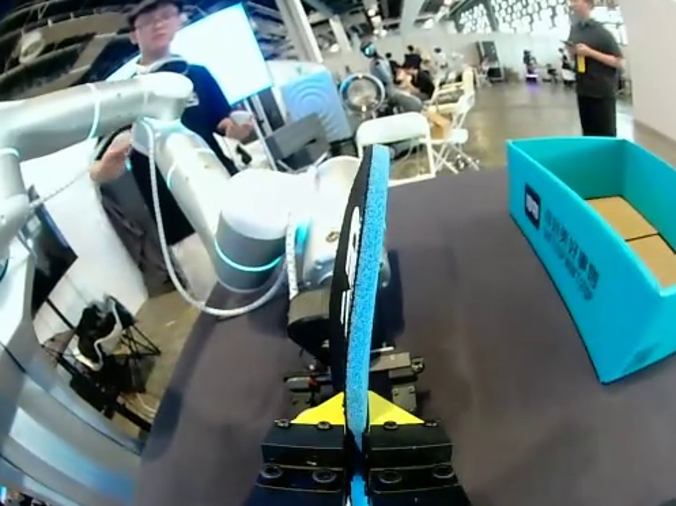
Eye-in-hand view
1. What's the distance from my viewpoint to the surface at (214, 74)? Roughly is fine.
132 cm
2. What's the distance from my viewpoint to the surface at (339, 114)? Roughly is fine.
285 cm
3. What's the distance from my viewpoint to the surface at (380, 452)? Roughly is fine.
7 cm
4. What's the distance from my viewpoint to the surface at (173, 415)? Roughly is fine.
35 cm
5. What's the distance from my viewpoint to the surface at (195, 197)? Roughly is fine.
39 cm
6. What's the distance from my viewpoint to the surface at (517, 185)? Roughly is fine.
39 cm
